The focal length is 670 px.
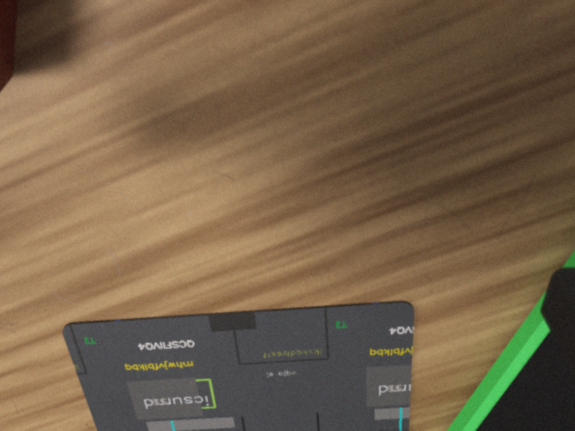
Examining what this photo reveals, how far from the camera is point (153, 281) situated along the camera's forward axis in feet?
0.509

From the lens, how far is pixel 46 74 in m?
0.126

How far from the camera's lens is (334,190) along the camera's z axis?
0.467ft

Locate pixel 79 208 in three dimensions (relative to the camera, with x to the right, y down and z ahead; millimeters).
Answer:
(-45, -1, 143)

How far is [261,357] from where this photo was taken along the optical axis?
0.554 ft

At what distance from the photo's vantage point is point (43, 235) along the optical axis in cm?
14.7

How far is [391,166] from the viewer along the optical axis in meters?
0.139

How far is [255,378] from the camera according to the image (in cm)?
17.3

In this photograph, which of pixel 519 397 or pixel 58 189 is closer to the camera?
pixel 58 189

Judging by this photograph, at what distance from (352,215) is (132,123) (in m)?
0.051

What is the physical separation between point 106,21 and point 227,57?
0.075 ft

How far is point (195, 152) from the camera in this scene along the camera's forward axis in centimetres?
13.6

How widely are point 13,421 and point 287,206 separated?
104 mm

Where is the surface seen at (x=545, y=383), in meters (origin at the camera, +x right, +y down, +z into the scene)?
(0.063, 0.041, 0.166)

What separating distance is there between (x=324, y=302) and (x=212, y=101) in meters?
0.058

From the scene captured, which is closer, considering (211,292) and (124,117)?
(124,117)
